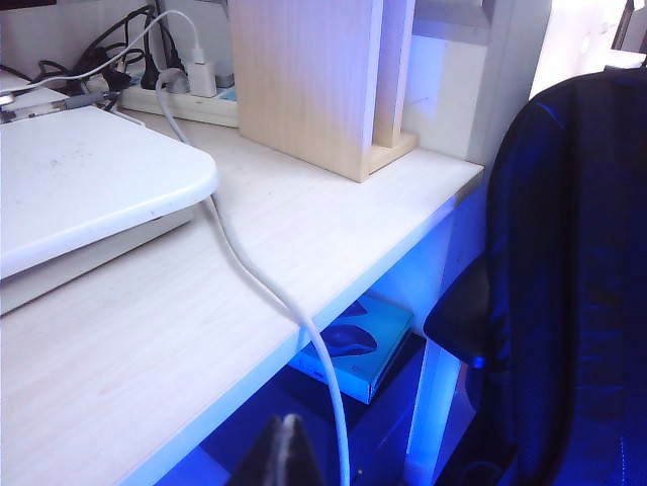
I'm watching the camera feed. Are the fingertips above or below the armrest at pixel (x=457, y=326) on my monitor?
Below

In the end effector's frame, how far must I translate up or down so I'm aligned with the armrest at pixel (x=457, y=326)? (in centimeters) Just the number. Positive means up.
-20.9

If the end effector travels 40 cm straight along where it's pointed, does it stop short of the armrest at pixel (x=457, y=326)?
No

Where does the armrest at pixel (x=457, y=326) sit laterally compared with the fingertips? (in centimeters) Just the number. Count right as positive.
12.9

